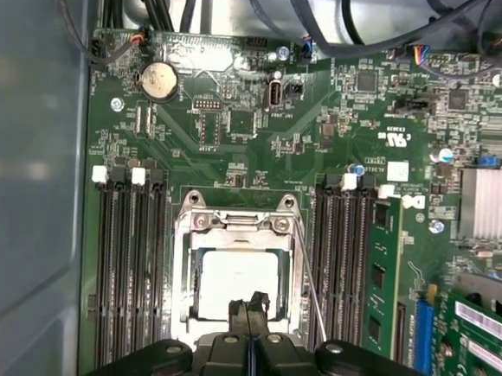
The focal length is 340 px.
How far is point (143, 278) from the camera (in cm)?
19.8
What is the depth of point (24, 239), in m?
0.139
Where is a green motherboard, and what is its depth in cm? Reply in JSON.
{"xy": [247, 123], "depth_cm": 20.3}
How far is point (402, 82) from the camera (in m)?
0.208
